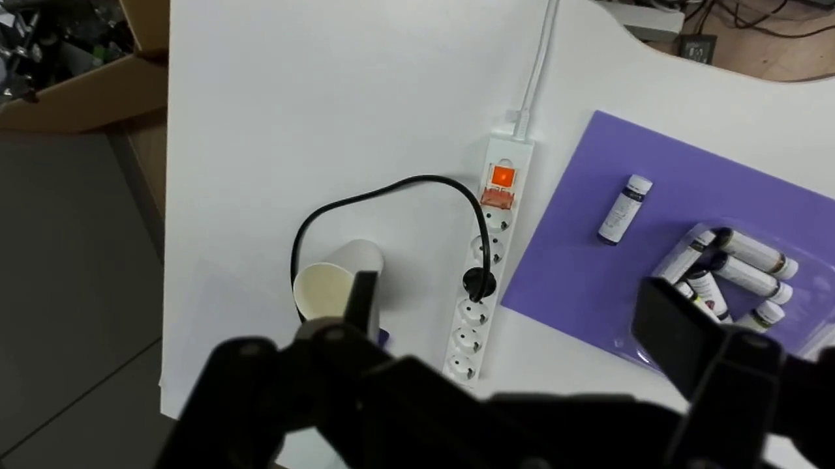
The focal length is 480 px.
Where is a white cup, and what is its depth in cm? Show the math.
Position in the image: (323, 284)
Endpoints: (297, 307), (382, 257)
Span in the image = √((382 − 297)² + (307 − 257)²) = 99 px
Physical span ≈ 12.2 cm
Depth = focal length × physical span ÷ span in the image = 480 × 12.2 ÷ 99 = 59.2 cm
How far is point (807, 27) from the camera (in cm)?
102.1
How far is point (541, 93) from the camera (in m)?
0.509
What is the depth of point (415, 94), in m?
0.542
